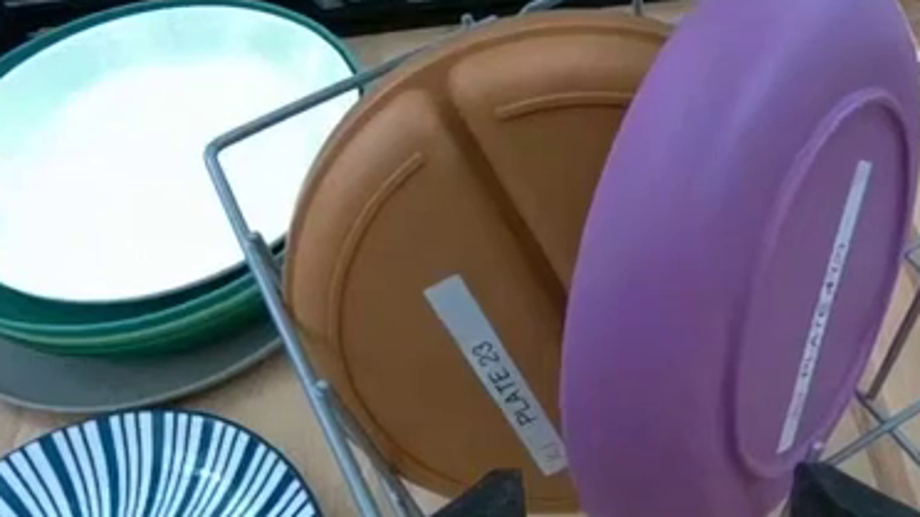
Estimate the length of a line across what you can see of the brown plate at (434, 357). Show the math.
True size ≈ 14.9 cm
Edge pixels: (412, 482), (499, 22)
Size in pixels = √((499 - 412)² + (482 - 22)²) = 468 px
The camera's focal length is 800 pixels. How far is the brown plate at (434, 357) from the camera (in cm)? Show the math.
Depth = focal length × true size / size in pixels = 800 × 14.9 / 468 = 25.5 cm
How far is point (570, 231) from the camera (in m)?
0.236
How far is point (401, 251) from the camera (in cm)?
23.0
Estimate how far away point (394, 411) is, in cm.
25.8
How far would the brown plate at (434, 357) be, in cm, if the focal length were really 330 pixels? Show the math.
Depth = focal length × true size / size in pixels = 330 × 14.9 / 468 = 10.5 cm
